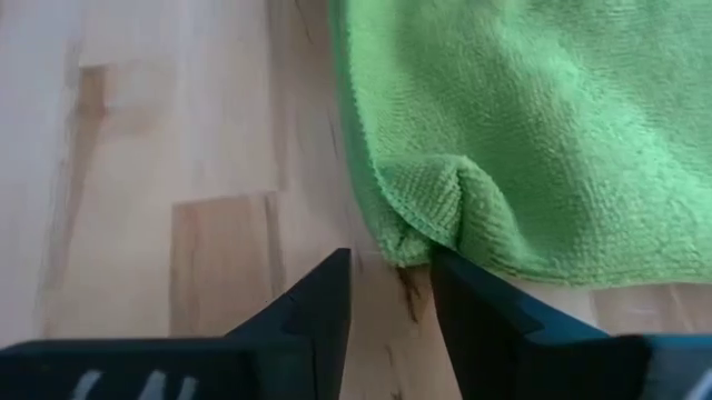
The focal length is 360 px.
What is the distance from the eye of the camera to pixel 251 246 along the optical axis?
11.9 cm

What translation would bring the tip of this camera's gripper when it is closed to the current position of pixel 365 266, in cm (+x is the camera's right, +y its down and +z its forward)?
(-0.9, 0.1, 0.3)

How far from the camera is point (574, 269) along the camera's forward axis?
0.331ft

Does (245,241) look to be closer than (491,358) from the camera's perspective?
No

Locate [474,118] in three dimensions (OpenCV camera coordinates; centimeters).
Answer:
(3.8, -2.8, 11.9)

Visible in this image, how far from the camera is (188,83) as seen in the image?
0.136 m

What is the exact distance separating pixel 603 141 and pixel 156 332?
0.153 metres

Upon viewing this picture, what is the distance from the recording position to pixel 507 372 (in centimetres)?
6.4

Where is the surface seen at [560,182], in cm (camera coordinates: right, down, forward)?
(6.0, -0.6, 10.7)

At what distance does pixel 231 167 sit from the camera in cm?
12.6

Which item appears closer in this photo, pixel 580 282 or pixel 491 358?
pixel 491 358

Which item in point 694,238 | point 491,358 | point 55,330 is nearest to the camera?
point 491,358

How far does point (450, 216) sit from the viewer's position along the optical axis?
106 mm

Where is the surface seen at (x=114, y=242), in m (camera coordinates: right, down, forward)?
(-0.086, 0.014, 0.126)

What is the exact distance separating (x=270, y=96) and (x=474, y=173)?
2.99 inches

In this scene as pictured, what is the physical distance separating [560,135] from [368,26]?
7.4 cm

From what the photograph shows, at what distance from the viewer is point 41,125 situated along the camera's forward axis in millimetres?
142

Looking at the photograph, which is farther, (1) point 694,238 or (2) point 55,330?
(2) point 55,330

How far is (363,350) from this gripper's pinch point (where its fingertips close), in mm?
27

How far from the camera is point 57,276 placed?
12.6 cm

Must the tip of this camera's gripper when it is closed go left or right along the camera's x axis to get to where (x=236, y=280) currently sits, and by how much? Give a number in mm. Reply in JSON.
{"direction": "left", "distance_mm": 50}

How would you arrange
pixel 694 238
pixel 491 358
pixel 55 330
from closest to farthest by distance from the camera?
pixel 491 358, pixel 694 238, pixel 55 330

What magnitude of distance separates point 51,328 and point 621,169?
0.190 metres

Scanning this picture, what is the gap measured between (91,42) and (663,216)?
21.3 cm

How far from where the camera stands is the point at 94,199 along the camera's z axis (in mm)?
131

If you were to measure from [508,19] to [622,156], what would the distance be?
0.059 metres

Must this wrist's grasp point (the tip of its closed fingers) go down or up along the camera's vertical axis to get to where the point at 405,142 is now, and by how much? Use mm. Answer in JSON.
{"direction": "up", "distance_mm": 38}
